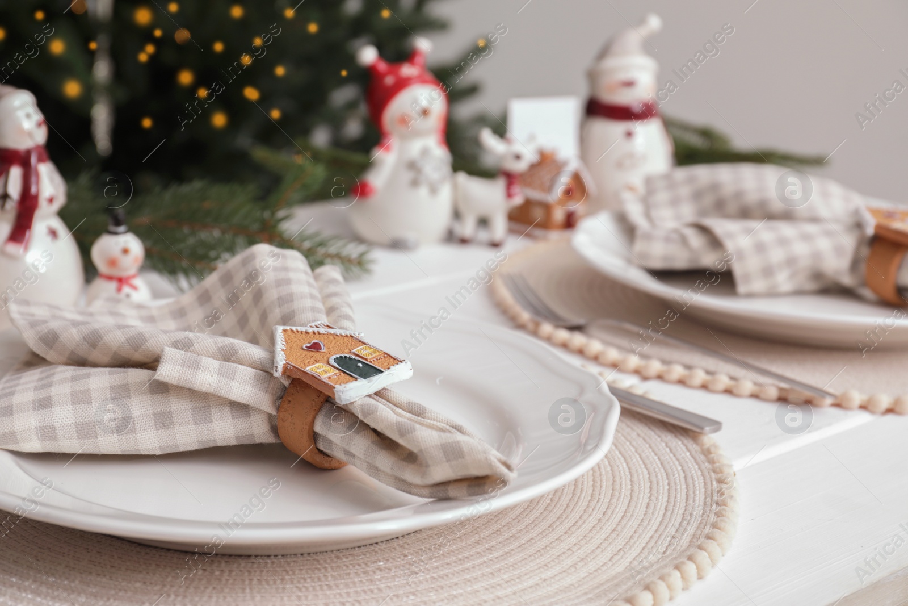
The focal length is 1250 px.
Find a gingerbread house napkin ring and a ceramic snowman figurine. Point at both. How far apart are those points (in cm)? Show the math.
Gingerbread house napkin ring: at (325, 378), depth ≈ 43.8 cm
Ceramic snowman figurine: at (404, 154), depth ≈ 74.6 cm
Difference across the image ≈ 11.6 cm
Depth difference = 74.6 − 43.8 = 30.8 cm
Distance = √(difference across the image² + depth difference²) = √(11.6² + 30.8²) = 32.9 cm
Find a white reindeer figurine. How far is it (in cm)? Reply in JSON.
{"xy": [492, 189], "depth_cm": 75.7}
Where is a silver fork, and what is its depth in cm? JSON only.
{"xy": [576, 322], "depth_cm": 60.6}
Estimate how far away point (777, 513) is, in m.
0.47
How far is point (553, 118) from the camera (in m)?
0.83
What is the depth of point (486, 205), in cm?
76.0
